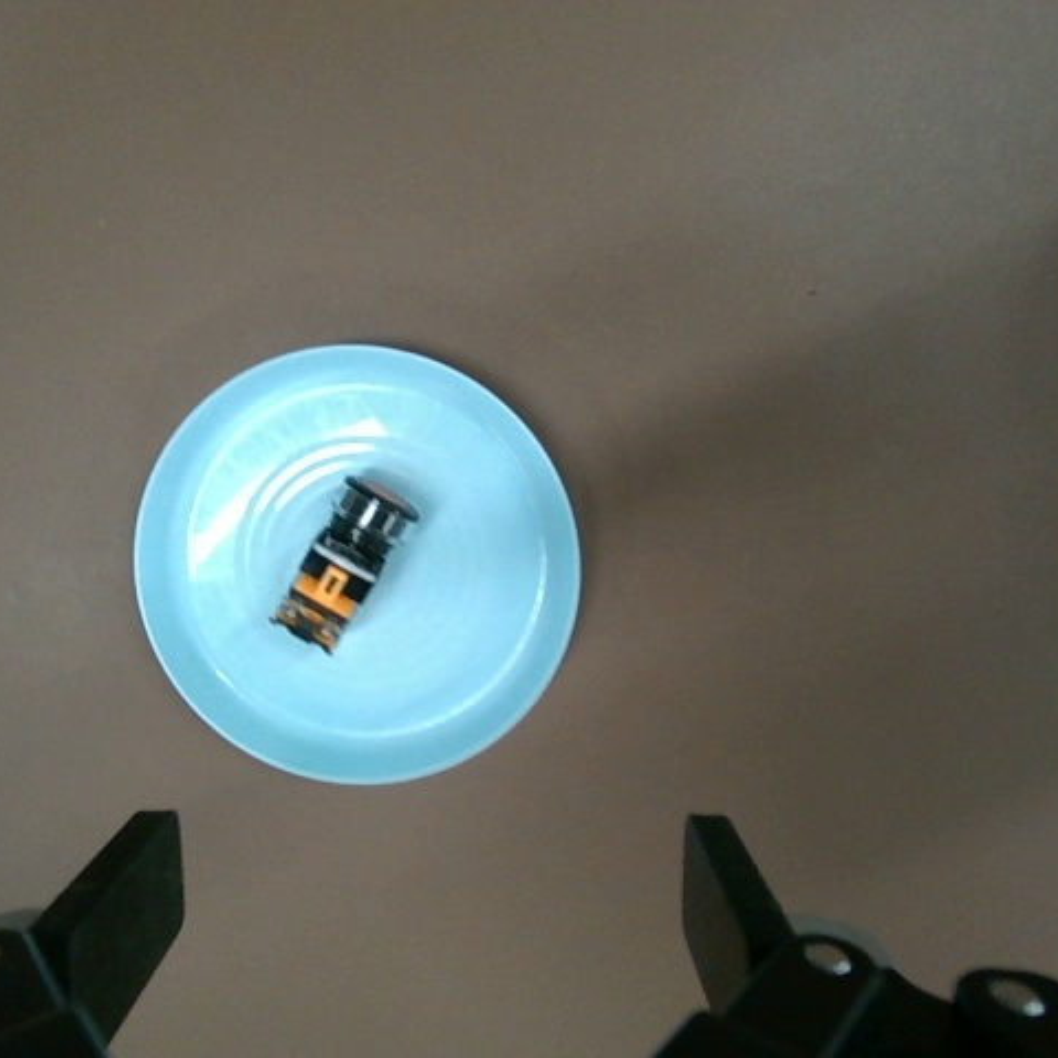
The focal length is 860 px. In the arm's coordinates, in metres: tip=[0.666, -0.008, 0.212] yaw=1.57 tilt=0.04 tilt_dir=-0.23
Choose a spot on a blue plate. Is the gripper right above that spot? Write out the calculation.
Blue plate: pixel (459, 640)
Where the gripper would land: (468, 620)
Offset right in the picture: about -0.004 m
Offset up in the picture: about -0.009 m
Picture right, in the arm's axes = (cos(yaw), sin(yaw)) = (cos(1.57), sin(1.57)) = (0.001, 1.000)
Picture up, in the arm's axes = (-sin(yaw), cos(yaw)) = (-1.000, 0.001)
Move = offset right * picture right + offset up * picture up = -0.004 * (0.001, 1.000) + (-0.009) * (-1.000, 0.001) = (0.009, -0.004) m
New position = tip + move = (0.666, -0.008) + (0.009, -0.004) = (0.675, -0.012) m
Length of the move = sqrt(0.009^2 + (-0.004)^2) = 0.010 m
Lined up (within 0.02 m)? 0.010 < 0.02, so yes
